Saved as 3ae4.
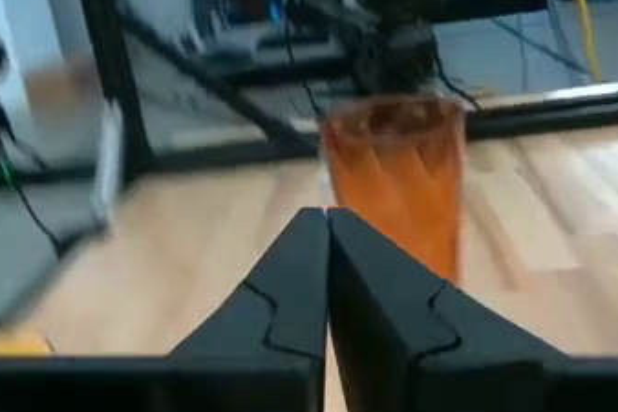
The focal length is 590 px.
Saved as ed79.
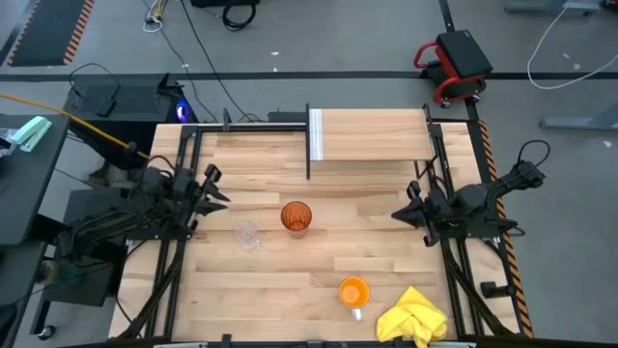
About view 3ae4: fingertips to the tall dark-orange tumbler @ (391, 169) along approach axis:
0.187 metres
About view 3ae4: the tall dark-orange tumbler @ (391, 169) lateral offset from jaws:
right 0.050 metres
